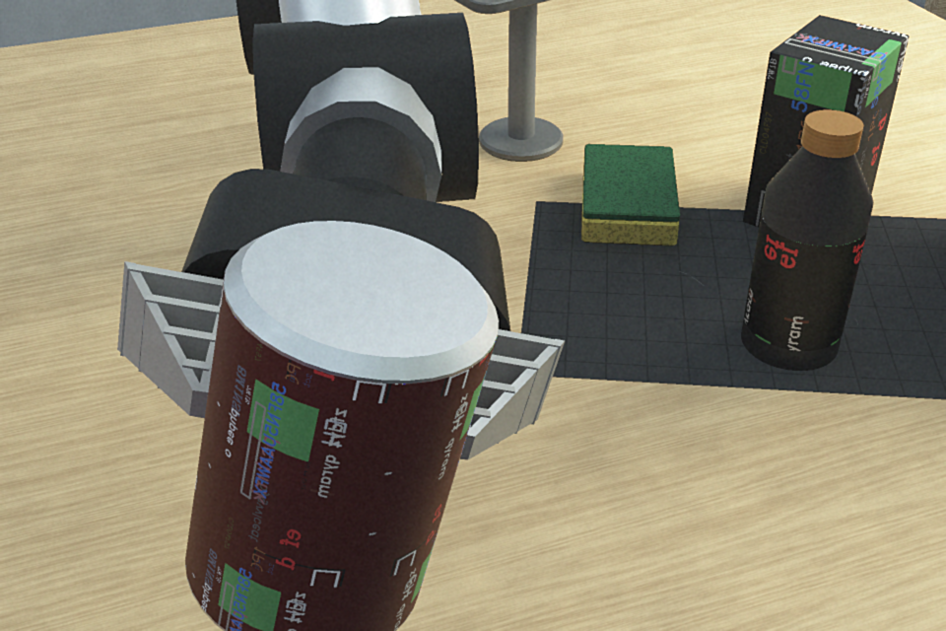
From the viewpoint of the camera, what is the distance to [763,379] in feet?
2.076

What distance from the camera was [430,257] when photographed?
307mm

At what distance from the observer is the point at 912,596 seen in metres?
0.505

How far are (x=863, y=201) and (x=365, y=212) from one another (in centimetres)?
32.0

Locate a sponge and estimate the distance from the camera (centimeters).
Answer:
(630, 195), 75.4 centimeters

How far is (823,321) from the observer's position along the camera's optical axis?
0.618 m

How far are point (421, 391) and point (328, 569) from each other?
0.204ft

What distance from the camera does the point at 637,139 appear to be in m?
0.877

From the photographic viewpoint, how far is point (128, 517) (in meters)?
0.552

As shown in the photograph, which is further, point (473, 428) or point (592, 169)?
point (592, 169)

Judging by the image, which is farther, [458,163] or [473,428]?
[458,163]

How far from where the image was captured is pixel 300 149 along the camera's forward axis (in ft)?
1.505

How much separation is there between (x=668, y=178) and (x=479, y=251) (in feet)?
1.378

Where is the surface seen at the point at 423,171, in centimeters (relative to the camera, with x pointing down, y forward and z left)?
(-6.0, 45.2, 2.1)

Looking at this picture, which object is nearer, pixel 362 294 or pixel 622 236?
pixel 362 294

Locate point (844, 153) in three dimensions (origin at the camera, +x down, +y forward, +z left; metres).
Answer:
(-0.085, 0.569, -0.195)

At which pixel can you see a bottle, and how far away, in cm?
(809, 247), 58.9 cm

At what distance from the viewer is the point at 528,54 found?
2.690 feet

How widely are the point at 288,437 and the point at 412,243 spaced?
0.236 ft
